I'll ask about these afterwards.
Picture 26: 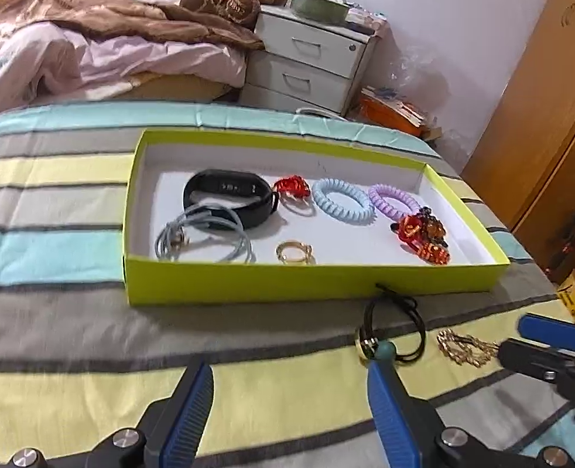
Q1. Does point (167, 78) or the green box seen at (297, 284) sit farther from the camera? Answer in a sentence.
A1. Point (167, 78) is the more distant one.

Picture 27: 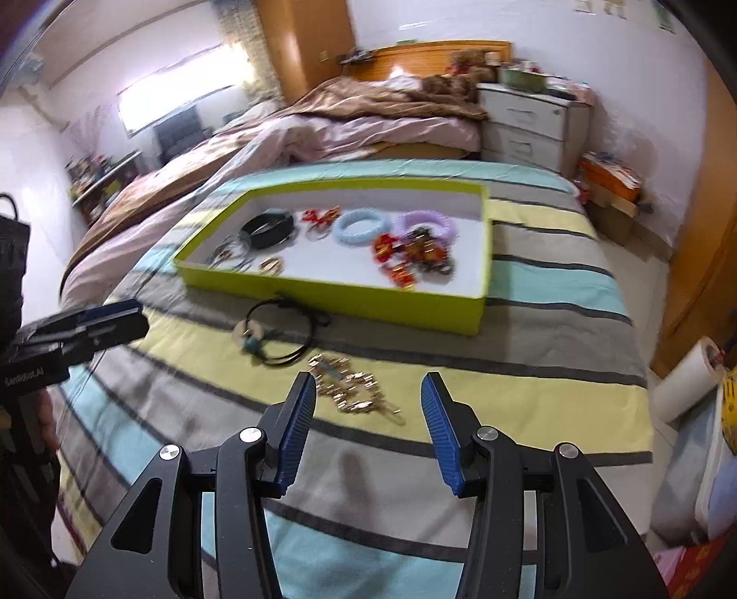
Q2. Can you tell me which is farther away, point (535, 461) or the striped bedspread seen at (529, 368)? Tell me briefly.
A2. the striped bedspread seen at (529, 368)

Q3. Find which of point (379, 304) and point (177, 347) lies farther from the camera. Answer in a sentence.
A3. That's point (177, 347).

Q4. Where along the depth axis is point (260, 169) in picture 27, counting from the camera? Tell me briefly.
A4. About 66.6 centimetres from the camera.

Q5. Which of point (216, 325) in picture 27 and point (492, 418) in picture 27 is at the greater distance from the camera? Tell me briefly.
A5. point (216, 325) in picture 27

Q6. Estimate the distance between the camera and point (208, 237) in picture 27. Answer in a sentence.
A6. It's about 27.6 centimetres away.

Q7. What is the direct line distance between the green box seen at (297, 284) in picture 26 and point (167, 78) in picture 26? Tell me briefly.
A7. Straight line: 90.0 centimetres.

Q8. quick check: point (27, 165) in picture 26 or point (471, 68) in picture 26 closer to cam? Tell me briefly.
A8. Should be point (27, 165) in picture 26.

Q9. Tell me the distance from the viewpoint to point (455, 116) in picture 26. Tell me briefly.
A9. About 150.2 centimetres from the camera.

